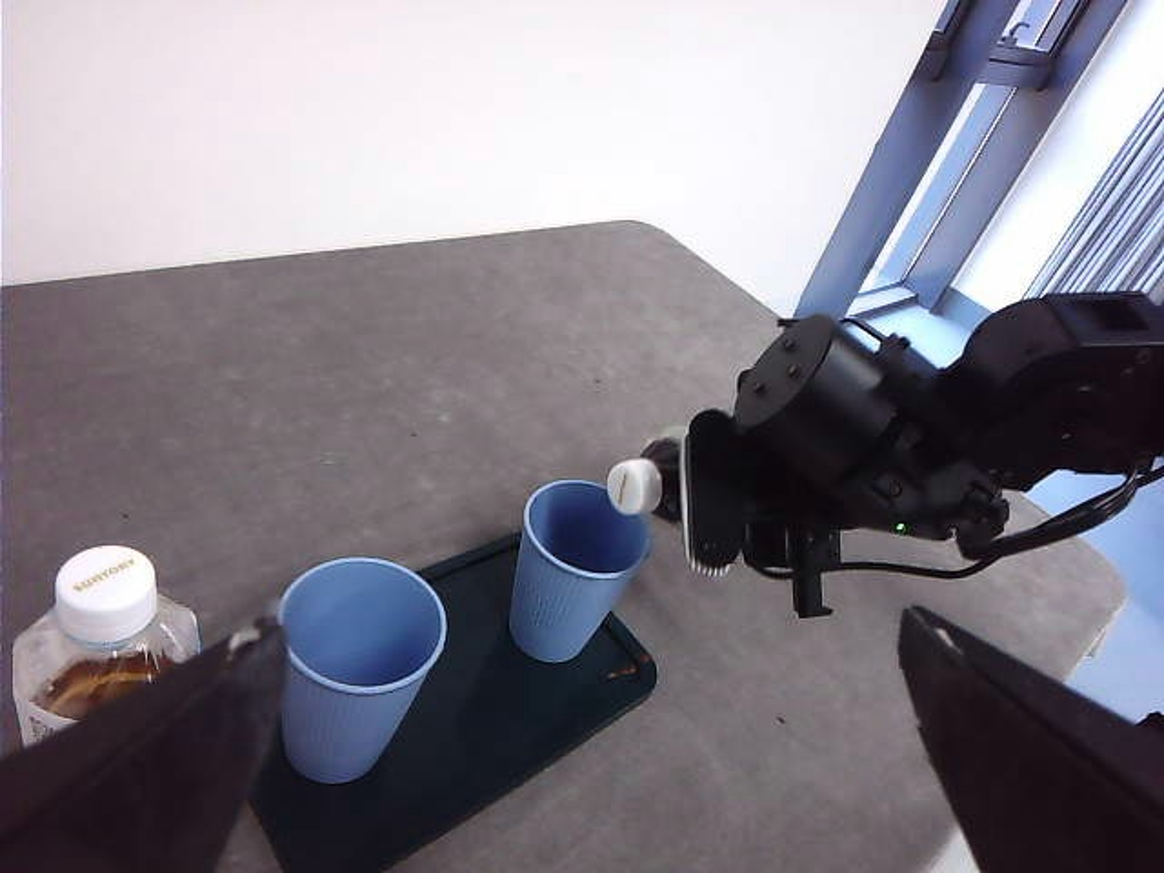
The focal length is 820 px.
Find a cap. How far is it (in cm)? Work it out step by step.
Location: (635, 484)
Opposite edges: (633, 459), (633, 513)
Size in the image = 513 - 459 = 54 px
True size ~ 3.0 cm
Depth = focal length * true size / size in the image = 820 * 3.0 / 54 = 45.6 cm
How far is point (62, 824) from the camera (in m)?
0.078
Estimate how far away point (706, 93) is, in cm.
118.5
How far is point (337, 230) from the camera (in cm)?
89.9
